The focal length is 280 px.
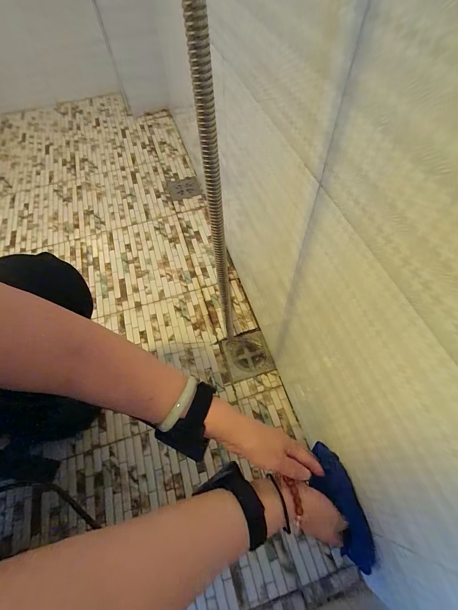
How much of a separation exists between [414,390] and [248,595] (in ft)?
1.50

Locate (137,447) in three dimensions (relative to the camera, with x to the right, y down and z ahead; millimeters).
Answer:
(-175, 273, 541)

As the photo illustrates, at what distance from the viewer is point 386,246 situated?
0.640 feet

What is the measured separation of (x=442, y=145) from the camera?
0.14m

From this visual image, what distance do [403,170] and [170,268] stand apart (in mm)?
655

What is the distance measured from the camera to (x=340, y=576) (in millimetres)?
436

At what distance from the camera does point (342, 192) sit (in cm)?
22.7

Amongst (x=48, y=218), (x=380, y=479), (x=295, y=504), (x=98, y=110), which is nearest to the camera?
(x=380, y=479)

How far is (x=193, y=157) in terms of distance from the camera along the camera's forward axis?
102.3cm

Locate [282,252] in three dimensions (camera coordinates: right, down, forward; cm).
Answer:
(14.2, -14.0, 75.3)

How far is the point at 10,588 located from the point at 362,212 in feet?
1.19

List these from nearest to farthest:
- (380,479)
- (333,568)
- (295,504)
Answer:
(380,479) < (295,504) < (333,568)

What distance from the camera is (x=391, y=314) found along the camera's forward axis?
20.9 centimetres

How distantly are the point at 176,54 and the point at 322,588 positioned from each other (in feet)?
4.82

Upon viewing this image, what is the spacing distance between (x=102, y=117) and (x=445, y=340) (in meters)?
1.42

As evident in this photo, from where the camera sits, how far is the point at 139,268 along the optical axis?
0.77 meters

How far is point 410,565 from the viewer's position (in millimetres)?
290

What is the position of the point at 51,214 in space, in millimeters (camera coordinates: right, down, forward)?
(-545, -277, 864)

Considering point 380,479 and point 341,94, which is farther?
point 380,479

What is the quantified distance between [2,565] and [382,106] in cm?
39.6

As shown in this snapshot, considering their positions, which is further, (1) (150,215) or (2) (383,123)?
(1) (150,215)

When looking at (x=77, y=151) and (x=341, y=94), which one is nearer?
(x=341, y=94)

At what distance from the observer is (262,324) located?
2.241 feet
